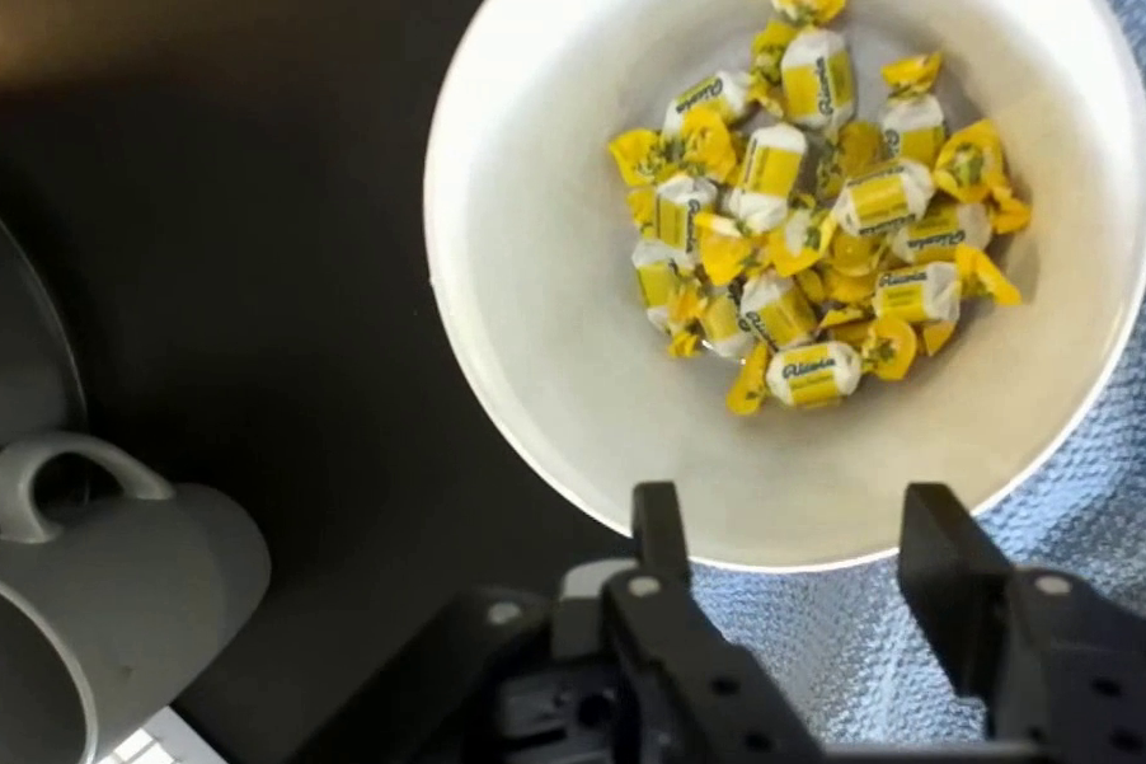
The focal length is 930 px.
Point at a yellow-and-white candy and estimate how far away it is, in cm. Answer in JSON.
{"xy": [818, 74], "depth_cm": 23.4}
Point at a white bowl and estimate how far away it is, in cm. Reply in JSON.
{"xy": [569, 71], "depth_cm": 23.6}
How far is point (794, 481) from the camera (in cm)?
25.5
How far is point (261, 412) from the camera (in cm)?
37.2
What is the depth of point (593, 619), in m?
0.13
